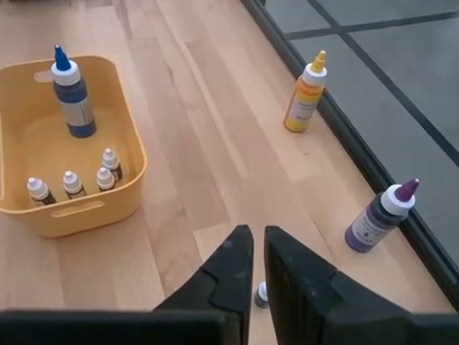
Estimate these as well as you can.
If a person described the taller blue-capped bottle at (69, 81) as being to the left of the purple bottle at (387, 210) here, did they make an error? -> No
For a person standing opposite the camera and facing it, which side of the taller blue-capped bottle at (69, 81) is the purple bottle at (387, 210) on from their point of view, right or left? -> Left
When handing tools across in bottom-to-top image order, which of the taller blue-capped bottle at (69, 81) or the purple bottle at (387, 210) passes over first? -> The purple bottle
